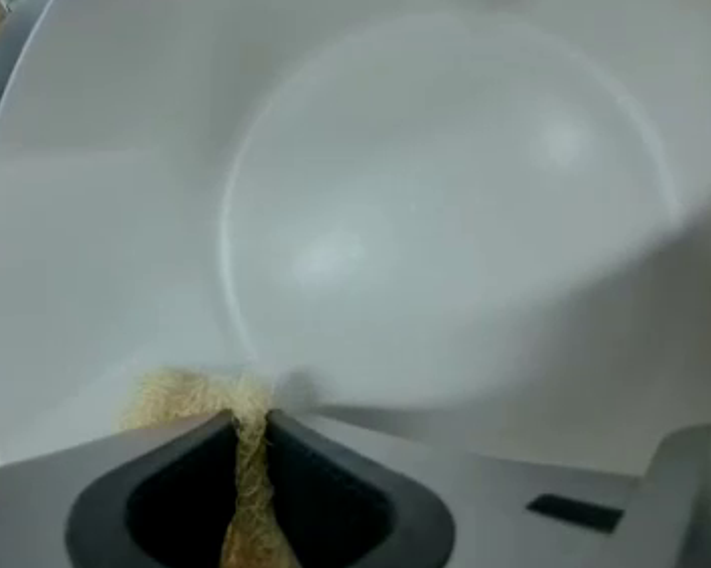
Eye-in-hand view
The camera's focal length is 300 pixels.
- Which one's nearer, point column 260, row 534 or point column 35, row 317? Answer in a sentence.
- That's point column 35, row 317.
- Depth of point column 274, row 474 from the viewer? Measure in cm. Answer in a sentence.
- Point column 274, row 474 sits about 9.6 centimetres away.
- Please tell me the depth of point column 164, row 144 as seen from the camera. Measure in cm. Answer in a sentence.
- I'd say 10.9 centimetres.
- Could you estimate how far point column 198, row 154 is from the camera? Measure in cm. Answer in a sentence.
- The camera is 11.7 centimetres from point column 198, row 154.
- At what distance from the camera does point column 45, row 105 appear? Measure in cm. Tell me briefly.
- About 6.7 centimetres.
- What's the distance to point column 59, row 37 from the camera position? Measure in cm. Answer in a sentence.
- I'd estimate 5.8 centimetres.
